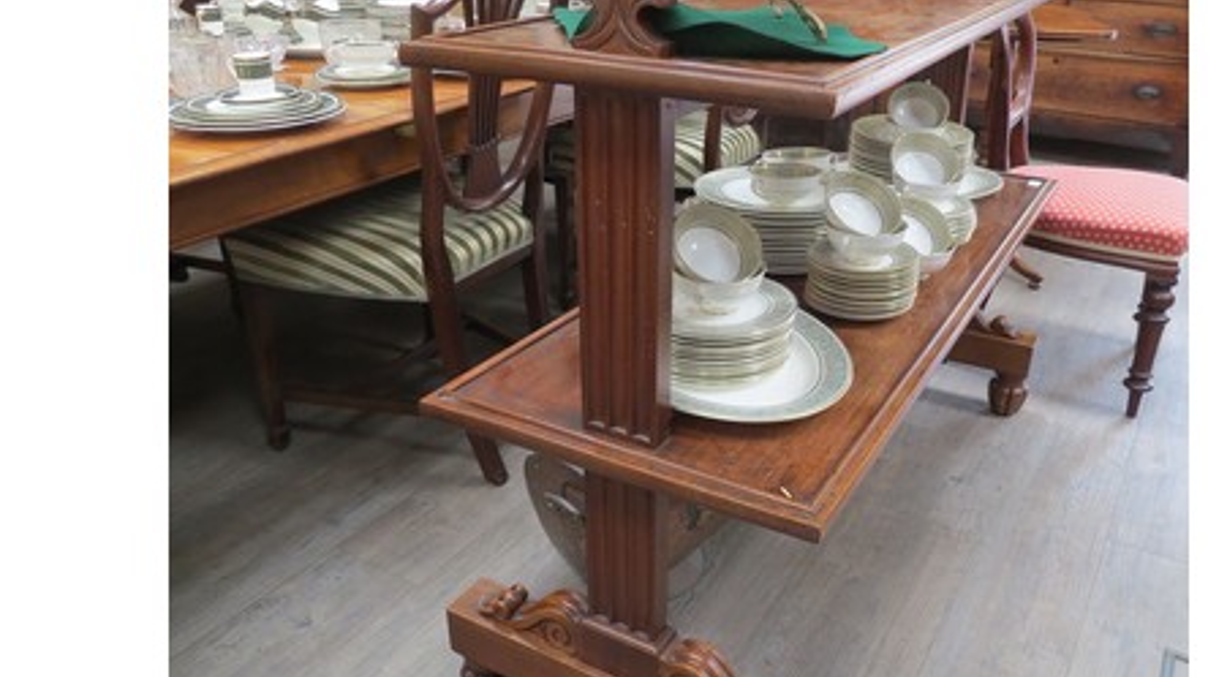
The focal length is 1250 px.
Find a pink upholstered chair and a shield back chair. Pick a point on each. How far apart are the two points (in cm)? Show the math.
Pink upholstered chair: at (1092, 205), depth ≈ 228.0 cm
Shield back chair: at (420, 221), depth ≈ 204.5 cm
Offset across the image ≈ 117.5 cm
Depth offset = 228.0 − 204.5 = 23.5 cm
Total distance = √(offset across the image² + depth offset²) = √(117.5² + 23.5²) = 119.8 cm
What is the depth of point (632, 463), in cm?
129.6
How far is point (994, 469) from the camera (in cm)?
218.5
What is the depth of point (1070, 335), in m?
2.72
